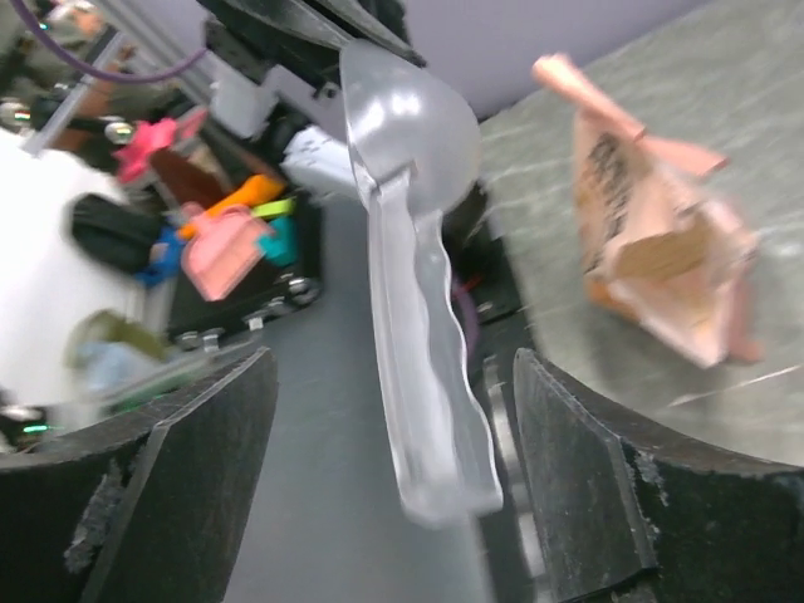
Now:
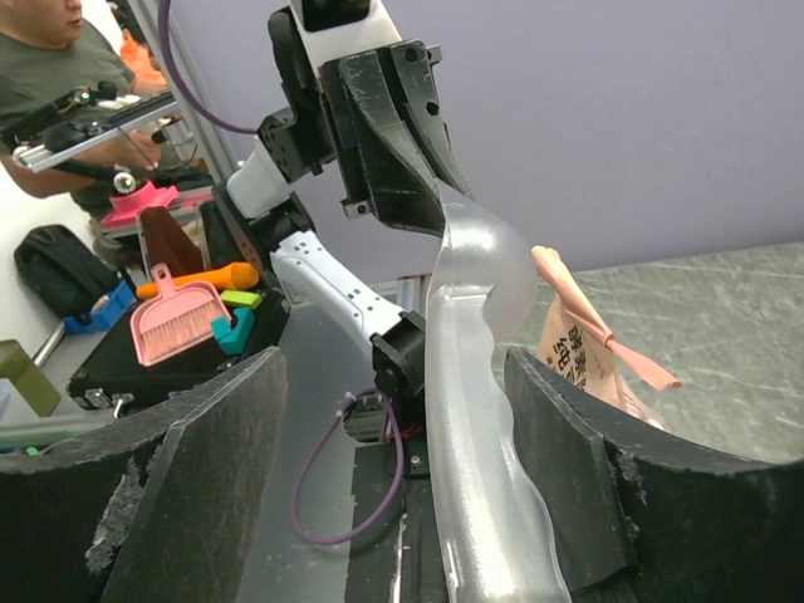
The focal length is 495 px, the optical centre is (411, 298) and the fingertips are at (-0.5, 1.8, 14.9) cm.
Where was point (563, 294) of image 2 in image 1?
[580, 101]
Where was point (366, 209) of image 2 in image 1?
[335, 90]
